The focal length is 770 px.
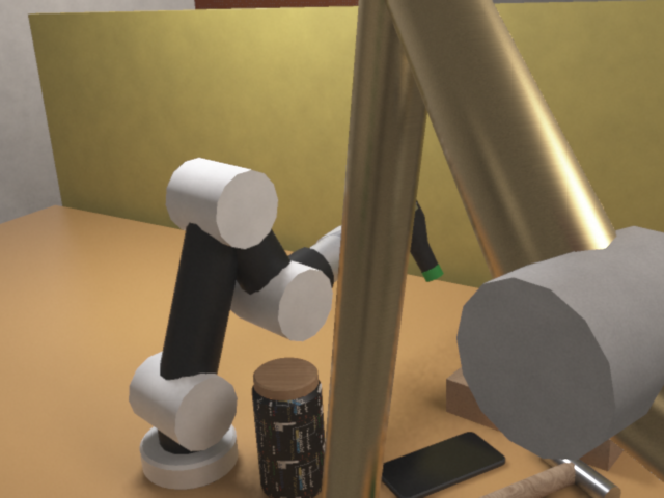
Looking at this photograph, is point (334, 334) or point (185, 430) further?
point (185, 430)

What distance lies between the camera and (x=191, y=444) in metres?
0.91

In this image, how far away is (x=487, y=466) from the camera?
0.93 meters

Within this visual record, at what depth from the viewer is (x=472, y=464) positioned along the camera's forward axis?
0.94 meters

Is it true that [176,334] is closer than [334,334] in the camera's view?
No

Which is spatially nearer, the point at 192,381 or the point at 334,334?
the point at 334,334

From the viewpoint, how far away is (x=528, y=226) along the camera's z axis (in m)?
0.25

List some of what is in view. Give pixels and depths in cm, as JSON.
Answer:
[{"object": "jar", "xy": [288, 427], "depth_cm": 85.2}, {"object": "phone", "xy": [440, 466], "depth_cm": 93.6}]

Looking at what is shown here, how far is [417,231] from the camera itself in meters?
1.16

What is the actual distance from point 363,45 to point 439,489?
638mm

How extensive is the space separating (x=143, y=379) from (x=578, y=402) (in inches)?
30.88

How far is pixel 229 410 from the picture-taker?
36.98 inches

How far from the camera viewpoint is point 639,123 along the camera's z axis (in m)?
1.22

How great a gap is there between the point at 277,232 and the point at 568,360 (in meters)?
1.50

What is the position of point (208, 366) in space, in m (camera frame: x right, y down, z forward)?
(-0.148, 0.141, 0.918)

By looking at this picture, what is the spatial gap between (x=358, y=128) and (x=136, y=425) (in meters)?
0.76

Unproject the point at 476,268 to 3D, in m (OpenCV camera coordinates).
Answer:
(0.271, 0.036, 1.461)

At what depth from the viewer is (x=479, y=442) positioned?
97.8 cm
